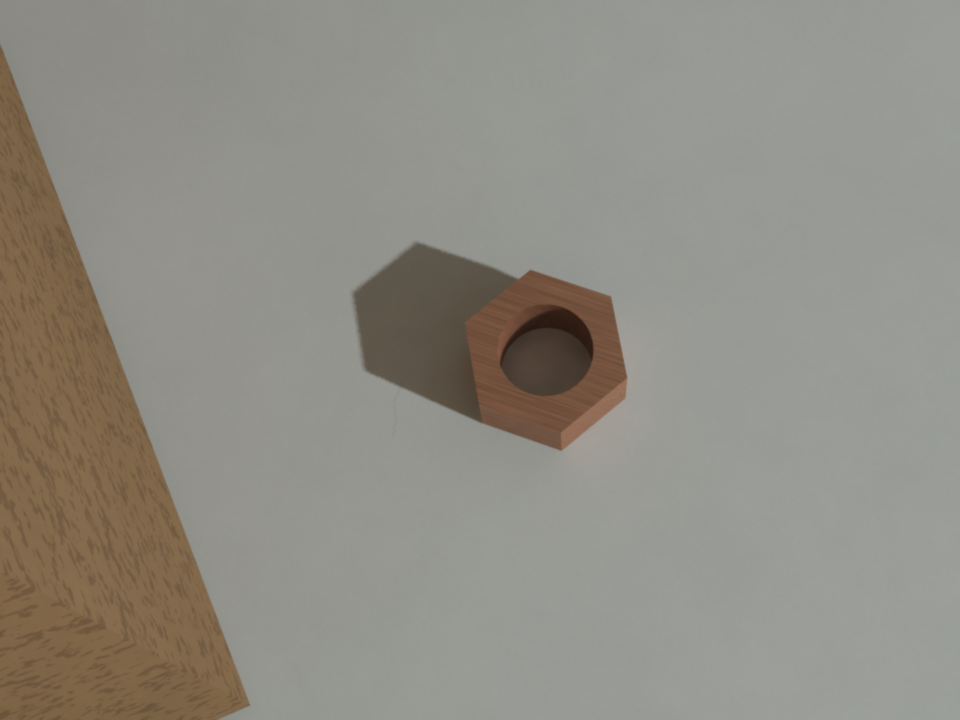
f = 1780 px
**How far does the nut seen at (531, 313) lie from the point of view of this shot in centimetres?**
Around 38.8 cm.

**What's the depth of the surface at (908, 611) in this frame in centimetres?**
The surface at (908, 611) sits about 37.7 cm away.

**Distance of the surface at (69, 269) from the lens in centimetres?**
The depth is 38.3 cm.

